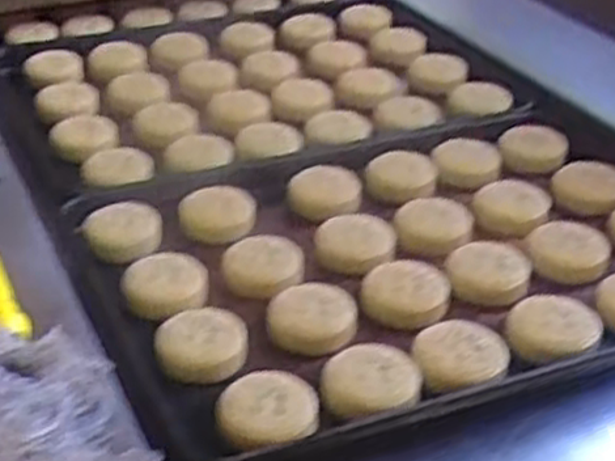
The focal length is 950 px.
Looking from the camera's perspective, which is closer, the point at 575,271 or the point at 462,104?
the point at 575,271

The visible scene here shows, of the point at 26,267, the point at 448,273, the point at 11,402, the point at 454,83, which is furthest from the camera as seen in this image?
the point at 454,83

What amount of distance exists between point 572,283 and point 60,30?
77.9 cm

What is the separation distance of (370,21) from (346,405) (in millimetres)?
884

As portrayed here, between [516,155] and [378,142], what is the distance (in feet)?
0.51

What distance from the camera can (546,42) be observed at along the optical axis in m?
1.46

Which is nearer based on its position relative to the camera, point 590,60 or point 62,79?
point 62,79

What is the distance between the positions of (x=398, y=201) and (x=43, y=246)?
38.4 centimetres

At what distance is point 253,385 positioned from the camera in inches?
28.45

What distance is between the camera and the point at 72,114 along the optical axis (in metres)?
1.11

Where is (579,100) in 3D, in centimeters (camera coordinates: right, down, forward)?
(35.8, -17.3, 132.7)

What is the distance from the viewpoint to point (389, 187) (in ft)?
3.41

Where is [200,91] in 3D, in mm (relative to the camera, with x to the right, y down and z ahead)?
(-139, -180, 1233)

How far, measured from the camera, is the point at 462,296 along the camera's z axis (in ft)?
2.88

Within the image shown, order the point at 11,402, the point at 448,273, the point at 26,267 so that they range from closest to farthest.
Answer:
1. the point at 11,402
2. the point at 26,267
3. the point at 448,273

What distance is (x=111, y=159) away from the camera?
1042 millimetres

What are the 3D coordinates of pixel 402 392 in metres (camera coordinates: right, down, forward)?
(0.071, 0.124, 0.739)

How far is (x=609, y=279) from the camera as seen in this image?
90.9 cm

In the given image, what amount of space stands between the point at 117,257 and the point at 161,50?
48.6cm

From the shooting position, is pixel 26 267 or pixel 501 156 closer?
pixel 26 267

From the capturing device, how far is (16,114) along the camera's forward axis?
1029 mm

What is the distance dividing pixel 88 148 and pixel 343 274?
36.0cm

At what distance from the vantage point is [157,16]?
54.94 inches
